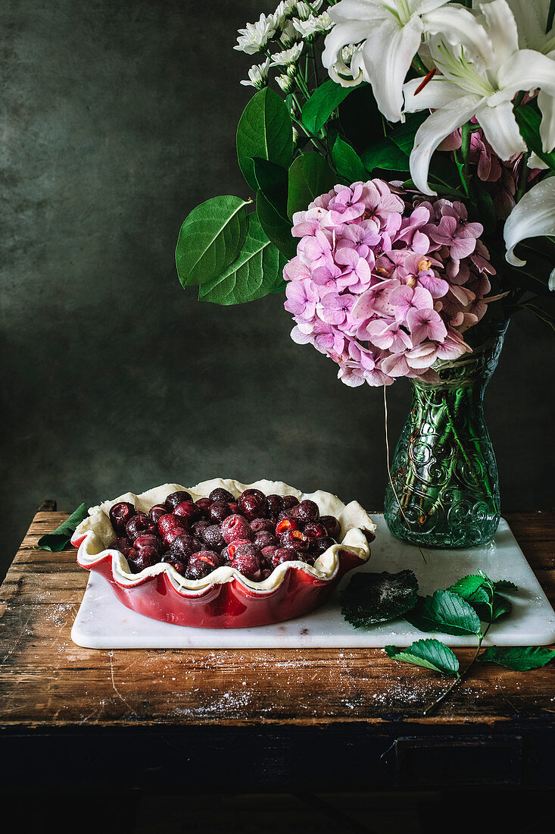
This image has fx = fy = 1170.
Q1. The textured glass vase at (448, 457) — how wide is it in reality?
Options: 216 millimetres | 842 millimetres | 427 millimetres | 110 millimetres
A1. 110 millimetres

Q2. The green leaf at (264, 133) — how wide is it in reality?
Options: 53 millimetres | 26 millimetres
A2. 53 millimetres

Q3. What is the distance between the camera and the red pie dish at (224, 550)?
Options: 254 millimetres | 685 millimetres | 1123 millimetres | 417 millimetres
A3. 1123 millimetres

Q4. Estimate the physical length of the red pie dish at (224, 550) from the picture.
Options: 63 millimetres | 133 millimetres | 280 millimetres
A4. 280 millimetres

